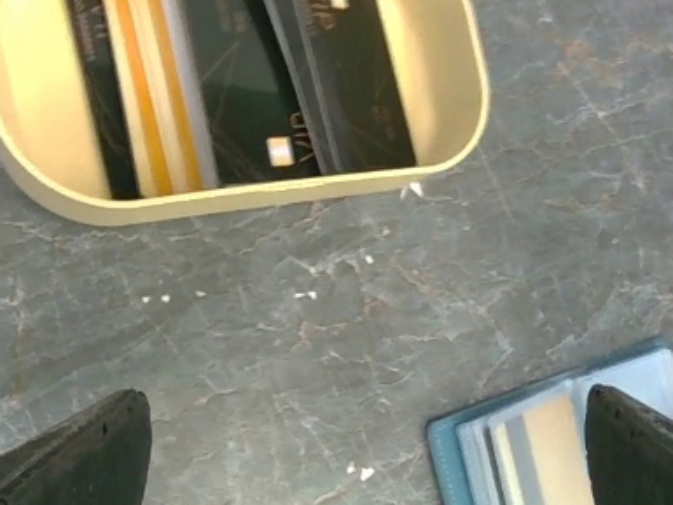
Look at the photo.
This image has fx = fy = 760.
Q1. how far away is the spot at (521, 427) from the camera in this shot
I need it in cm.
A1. I'd estimate 33.0 cm.

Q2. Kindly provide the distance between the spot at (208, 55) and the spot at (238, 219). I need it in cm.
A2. I get 6.4 cm.

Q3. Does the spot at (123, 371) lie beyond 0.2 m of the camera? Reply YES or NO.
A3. YES

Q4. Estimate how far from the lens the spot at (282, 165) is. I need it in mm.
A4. Roughly 294 mm from the viewpoint.

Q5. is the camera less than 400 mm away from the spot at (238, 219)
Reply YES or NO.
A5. YES

